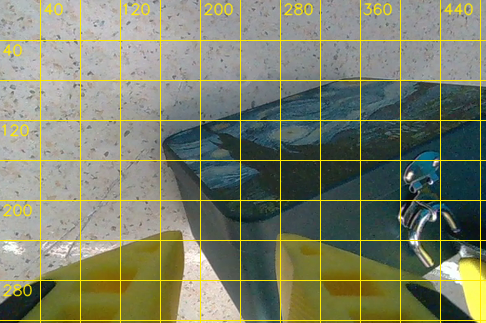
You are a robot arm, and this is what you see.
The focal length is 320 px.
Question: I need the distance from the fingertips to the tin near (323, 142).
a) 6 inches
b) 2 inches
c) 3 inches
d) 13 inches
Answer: c

